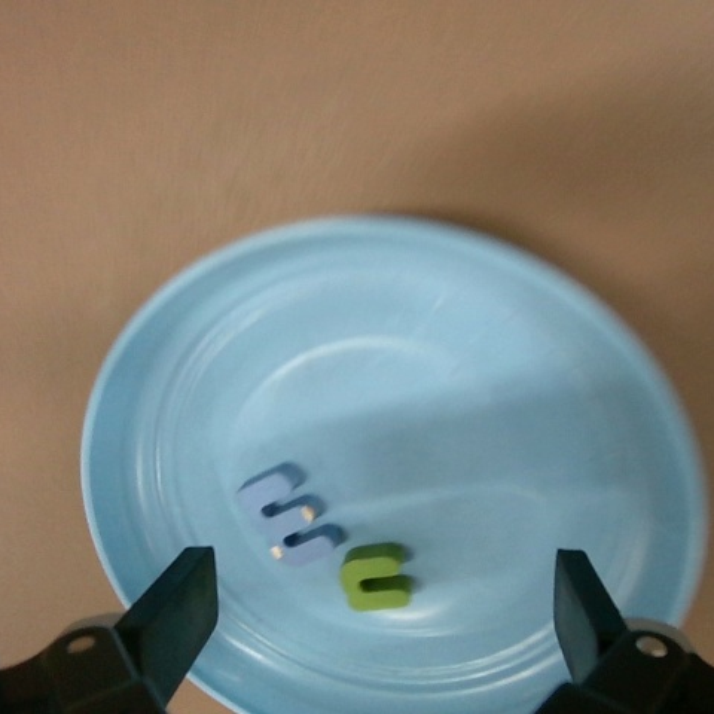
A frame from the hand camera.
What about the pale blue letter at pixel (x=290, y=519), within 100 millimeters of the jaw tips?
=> yes
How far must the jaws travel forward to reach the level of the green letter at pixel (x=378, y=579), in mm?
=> 46 millimeters
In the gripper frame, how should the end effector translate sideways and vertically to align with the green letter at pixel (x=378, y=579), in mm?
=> 6 millimeters to the left / 22 millimeters down
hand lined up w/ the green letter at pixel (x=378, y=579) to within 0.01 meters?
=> no
